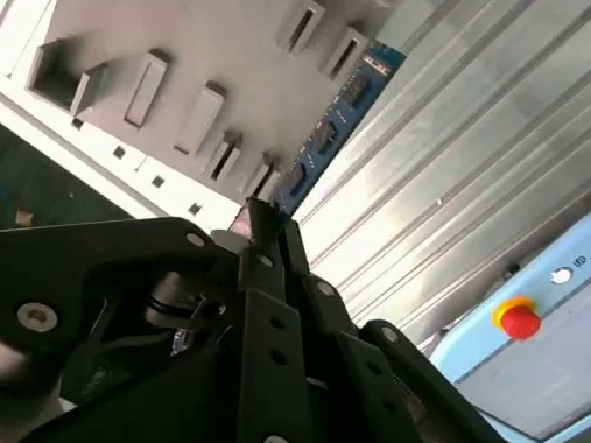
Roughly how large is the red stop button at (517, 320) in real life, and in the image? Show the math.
Physical size ≈ 2.3 cm
Endpoints: (507, 299), (526, 338)
Apparent size = √((526 − 507)² + (338 − 299)²) = 43 px
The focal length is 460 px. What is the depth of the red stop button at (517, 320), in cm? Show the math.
Distance from the camera = focal length × physical size ÷ apparent size = 460 × 2.3 ÷ 43 = 24.6 cm
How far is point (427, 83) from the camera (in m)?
0.20
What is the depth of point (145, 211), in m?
0.24
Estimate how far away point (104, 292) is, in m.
0.10
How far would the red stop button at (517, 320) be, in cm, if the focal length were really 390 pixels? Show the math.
Distance from the camera = focal length × physical size ÷ apparent size = 390 × 2.3 ÷ 43 = 20.9 cm
